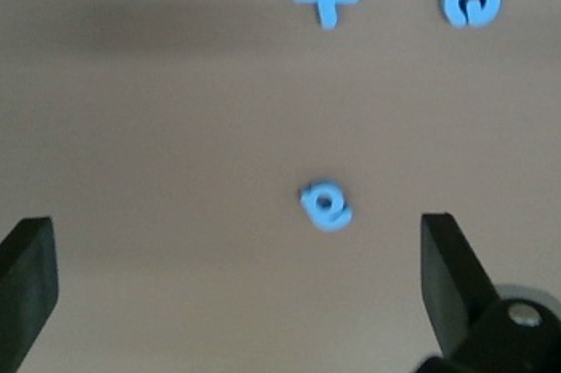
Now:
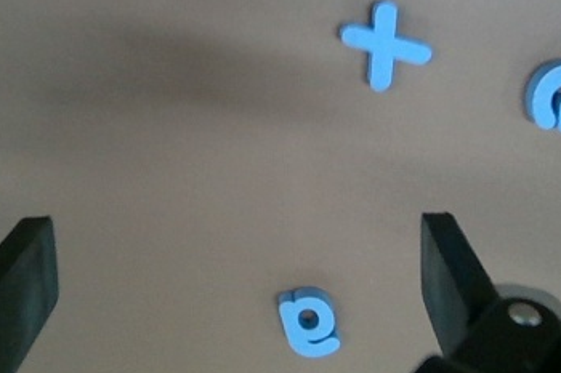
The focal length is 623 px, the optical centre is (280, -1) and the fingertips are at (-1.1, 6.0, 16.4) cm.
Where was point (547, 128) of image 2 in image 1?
[462, 26]
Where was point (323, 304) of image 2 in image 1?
[333, 190]
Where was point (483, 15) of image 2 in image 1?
out of view
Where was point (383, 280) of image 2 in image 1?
[373, 163]
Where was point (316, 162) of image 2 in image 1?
[299, 89]
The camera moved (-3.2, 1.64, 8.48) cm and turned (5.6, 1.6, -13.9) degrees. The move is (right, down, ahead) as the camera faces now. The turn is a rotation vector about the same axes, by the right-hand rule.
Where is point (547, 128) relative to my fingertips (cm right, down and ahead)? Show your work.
Match in image 1: (462, 26)
Lens distortion: small
Without the rotation = (462, 26) rotated by (-5.6, -1.6, 13.9) degrees = (426, 128)
Disparity in x = 426 - 547 = -121 px
Pixels from centre = 426 - 280 = 146 px
Depth = (focal length * move right - pixels from centre * move ahead) / disparity = (623 * (-3.2) - 146 * 8.48) / (-121) = (-1993.6 - 1238.08) / (-121) = -3231.68 / (-121) = 26.7 cm
Right of the camera = (x - centre x) * depth / focal length = (547 - 280) * 26.7 / 623 = 11.4 cm
Down from the camera = (y - centre y) * depth / focal length = (128 - (-1)) * 26.7 / 623 = 5.5 cm
Offset = (right, down, depth) - fingertips = (11.4, 5.5, 26.7) - (-1.1, 6.0, 16.4) = (12.5, -0.5, 10.3) cm
Between the fingers? no
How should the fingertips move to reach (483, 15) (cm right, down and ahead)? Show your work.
Match in image 1: out of view, so can't triangulate
Estimated depth ≈ 25.8 cm
Right of the camera = (x - centre x) * depth / focal length = (483 - 280) * 25.8 / 623 = 8.4 cm
Down from the camera = (y - centre y) * depth / focal length = (15 - (-1)) * 25.8 / 623 = 0.7 cm
Offset = (right, down, depth) - fingertips = (8.4, 0.7, 25.8) - (-1.1, 6.0, 16.4) = (9.5, -5.3, 9.4) cm
Between the fingers? no
